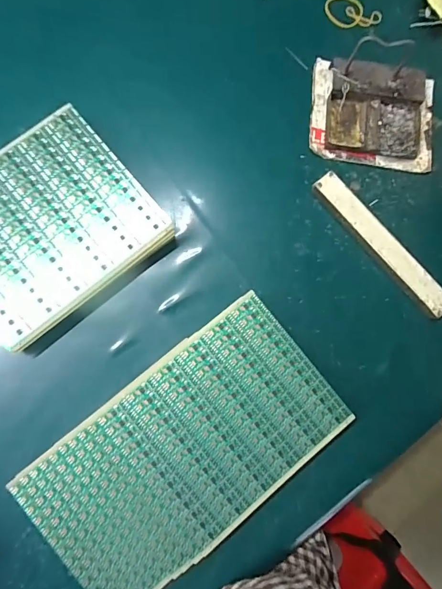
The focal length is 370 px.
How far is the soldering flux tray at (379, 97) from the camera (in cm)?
43.1
